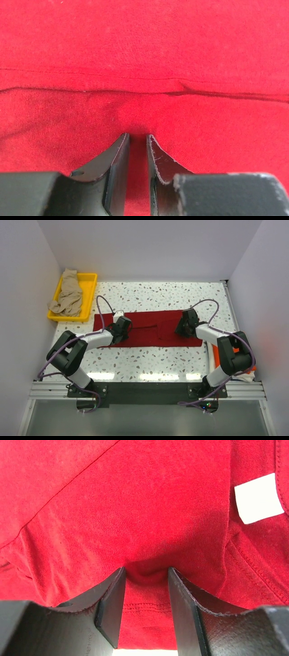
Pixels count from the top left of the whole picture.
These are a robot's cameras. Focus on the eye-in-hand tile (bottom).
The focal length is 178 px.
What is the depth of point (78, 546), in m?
0.161
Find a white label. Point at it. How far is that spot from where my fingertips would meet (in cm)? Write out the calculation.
Where the fingertips would meet: at (146, 572), depth ≈ 14.9 cm
White label: at (257, 497), depth ≈ 11.8 cm
Forward = object depth − fingertip depth = 11.8 − 14.9 = -3.1 cm
Right of the fingertips ≈ 7.5 cm
Down from the fingertips ≈ -5.4 cm
Straight-line distance = √(forward² + right² + down²) = √((-3.1)² + 7.5² + (-5.4)²) = 9.7 cm
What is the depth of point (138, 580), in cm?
15.6
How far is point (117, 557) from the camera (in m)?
0.149
